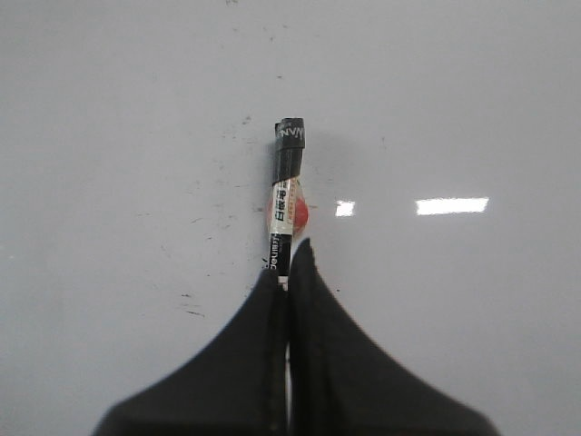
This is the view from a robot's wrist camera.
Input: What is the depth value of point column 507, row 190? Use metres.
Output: 0.324
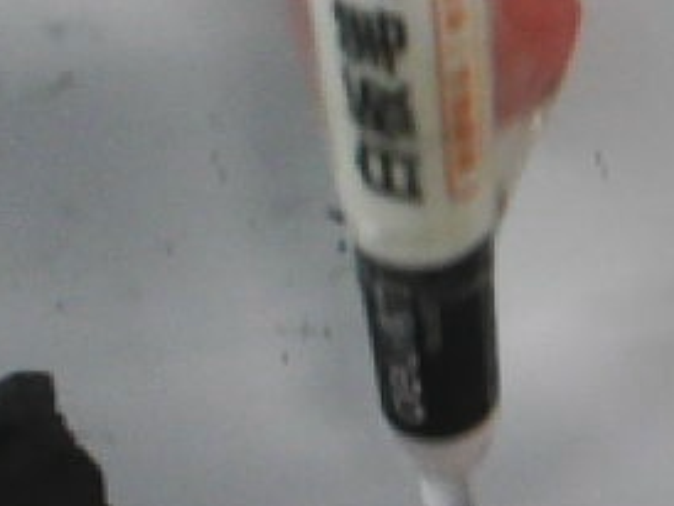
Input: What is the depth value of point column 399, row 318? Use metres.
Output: 0.127
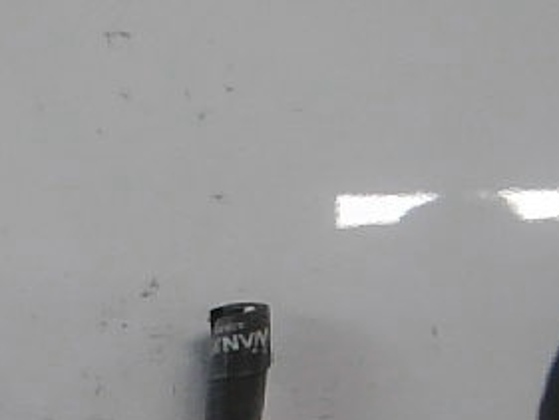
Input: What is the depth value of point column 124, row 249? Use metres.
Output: 0.351
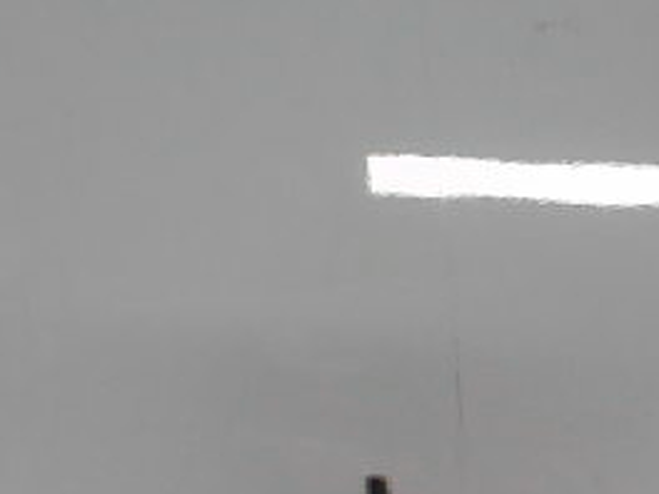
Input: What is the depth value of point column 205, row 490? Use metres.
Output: 0.321
